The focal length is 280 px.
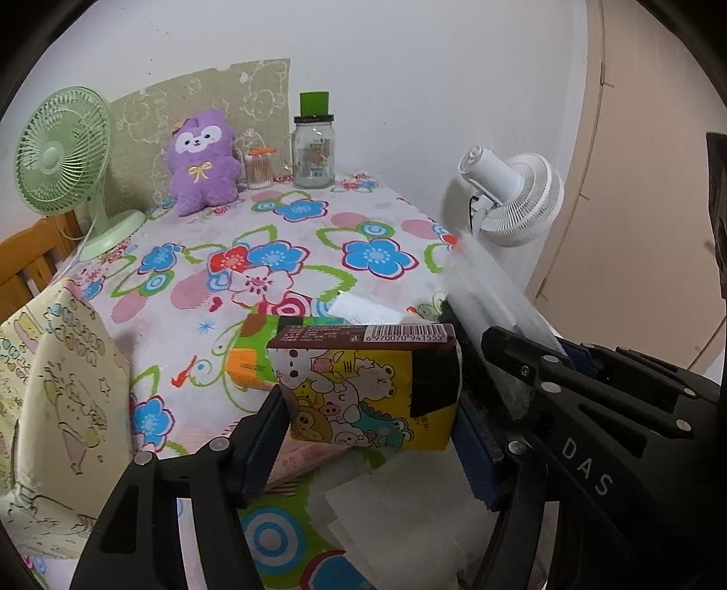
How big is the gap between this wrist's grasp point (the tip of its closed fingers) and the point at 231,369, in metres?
0.088

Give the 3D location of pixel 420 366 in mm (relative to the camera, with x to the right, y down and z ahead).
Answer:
(19, 18, 98)

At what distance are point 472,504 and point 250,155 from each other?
58.2cm

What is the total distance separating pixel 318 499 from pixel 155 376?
15.5cm

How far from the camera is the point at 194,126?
1.202 feet

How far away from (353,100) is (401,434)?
66.2cm

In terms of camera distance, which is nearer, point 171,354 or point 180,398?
point 180,398

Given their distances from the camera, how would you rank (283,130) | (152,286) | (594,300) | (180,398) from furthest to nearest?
(594,300), (283,130), (152,286), (180,398)

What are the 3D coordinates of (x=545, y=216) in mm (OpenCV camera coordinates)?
(417, -234, 524)

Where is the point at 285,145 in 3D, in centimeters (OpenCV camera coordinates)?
(-17.7, -37.7, 51.1)

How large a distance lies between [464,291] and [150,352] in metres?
0.248

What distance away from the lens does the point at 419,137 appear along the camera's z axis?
60.4 cm

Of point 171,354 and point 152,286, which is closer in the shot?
point 171,354

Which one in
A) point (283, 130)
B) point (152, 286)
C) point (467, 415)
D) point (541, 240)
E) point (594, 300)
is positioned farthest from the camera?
point (541, 240)

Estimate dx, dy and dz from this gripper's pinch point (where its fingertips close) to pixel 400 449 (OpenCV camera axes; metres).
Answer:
(0.021, 0.043, 0.020)

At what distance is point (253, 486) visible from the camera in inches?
2.63

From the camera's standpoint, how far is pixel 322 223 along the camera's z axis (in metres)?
0.357

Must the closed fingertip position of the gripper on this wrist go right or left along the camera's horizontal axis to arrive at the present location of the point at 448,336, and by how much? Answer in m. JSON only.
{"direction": "right", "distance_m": 0.031}

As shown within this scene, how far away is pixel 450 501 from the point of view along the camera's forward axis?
4.27 inches

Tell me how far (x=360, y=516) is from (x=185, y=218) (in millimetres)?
496

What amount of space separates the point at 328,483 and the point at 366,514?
3.4 cm

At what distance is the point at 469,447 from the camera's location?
0.083m

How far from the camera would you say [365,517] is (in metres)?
0.105

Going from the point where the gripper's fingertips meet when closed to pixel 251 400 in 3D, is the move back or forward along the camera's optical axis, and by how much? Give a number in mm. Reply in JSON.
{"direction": "forward", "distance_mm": 37}

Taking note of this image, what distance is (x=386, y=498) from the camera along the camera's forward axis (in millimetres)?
113

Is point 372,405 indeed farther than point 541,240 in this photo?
No

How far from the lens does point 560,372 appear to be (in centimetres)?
7.7
